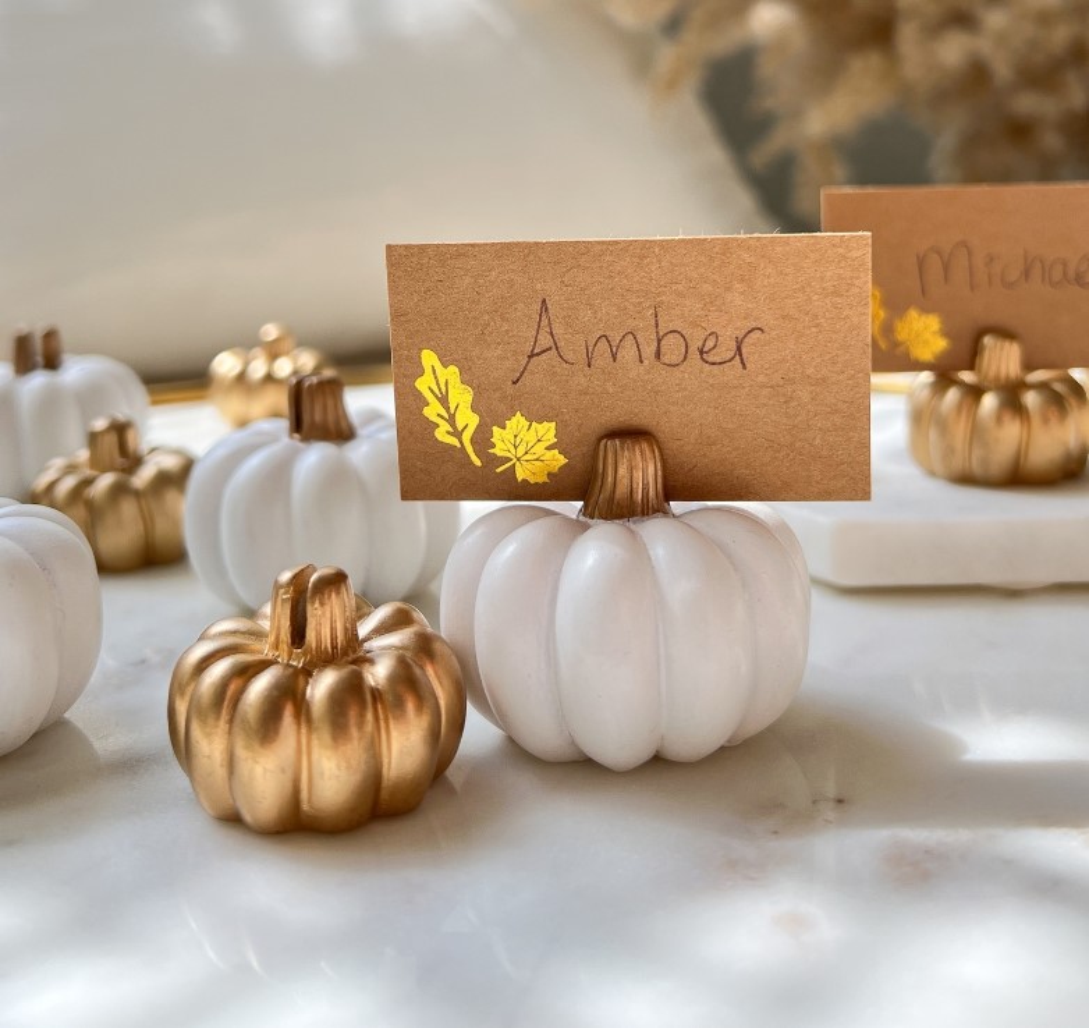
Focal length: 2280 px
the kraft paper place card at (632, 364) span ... 3in
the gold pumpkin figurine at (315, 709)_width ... 2in
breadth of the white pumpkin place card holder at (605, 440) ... 3in
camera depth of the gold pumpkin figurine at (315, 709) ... 14in
